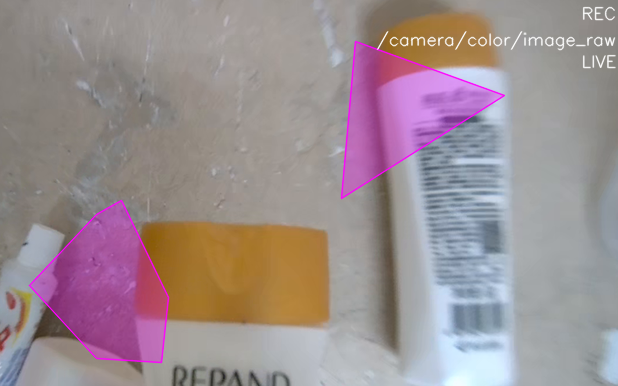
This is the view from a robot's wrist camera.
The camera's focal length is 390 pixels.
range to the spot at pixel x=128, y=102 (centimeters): 14.0
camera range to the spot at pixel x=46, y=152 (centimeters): 12.8
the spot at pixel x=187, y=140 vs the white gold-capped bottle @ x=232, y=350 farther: spot at pixel x=187, y=140
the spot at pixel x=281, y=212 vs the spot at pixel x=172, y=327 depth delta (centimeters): 8.6
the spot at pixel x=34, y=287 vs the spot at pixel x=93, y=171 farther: spot at pixel x=93, y=171
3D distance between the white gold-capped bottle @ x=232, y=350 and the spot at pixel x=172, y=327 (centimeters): 1.2
